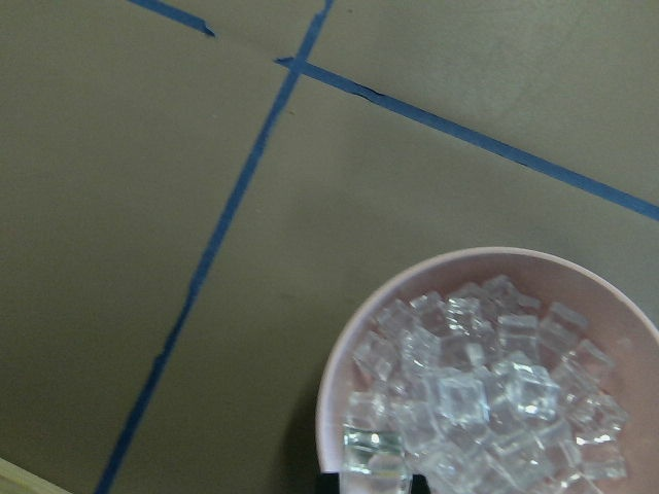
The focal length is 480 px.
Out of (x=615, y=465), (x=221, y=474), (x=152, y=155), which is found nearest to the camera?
(x=615, y=465)

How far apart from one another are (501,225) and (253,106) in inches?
8.55

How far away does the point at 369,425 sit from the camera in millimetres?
305

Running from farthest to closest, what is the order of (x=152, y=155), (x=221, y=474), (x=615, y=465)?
1. (x=152, y=155)
2. (x=221, y=474)
3. (x=615, y=465)

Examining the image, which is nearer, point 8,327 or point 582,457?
point 582,457

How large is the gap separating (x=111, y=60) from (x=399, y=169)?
25.5 centimetres

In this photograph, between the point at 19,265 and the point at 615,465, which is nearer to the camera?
the point at 615,465

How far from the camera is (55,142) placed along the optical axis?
0.394m

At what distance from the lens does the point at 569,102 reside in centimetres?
36.9

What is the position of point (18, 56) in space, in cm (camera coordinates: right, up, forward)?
(-26.6, 16.1, 40.2)

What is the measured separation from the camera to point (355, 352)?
1.031 feet

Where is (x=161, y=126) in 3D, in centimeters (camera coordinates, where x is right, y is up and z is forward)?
(-13.8, 9.7, 38.8)

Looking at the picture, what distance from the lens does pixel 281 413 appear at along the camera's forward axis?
0.363 meters

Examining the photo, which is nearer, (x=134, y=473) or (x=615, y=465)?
(x=615, y=465)

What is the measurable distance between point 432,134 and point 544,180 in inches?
3.62

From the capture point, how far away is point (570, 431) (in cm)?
30.0

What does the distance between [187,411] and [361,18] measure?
34.1 centimetres

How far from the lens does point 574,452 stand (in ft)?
0.970

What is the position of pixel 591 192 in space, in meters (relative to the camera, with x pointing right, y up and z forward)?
(0.198, 0.040, 0.362)

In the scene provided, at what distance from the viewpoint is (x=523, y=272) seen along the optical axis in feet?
0.953

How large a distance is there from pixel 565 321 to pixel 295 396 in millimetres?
199

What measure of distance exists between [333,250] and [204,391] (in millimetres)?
148

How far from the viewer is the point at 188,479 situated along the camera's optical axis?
364 millimetres
